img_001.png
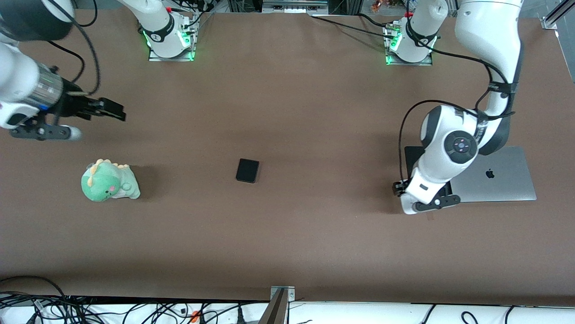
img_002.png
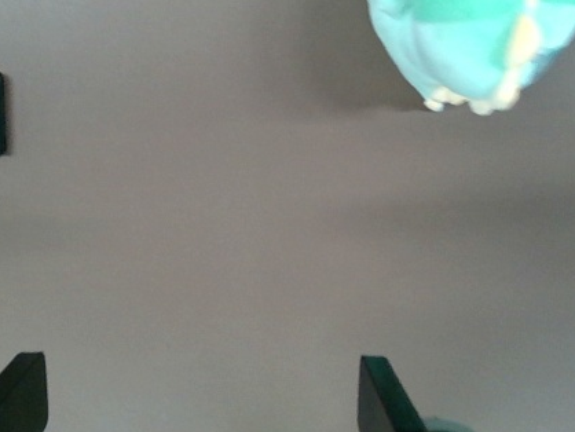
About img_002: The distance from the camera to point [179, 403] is 63.1 centimetres.
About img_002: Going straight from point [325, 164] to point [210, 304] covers 19.8 centimetres.
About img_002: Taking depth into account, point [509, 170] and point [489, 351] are 20.4 centimetres apart.
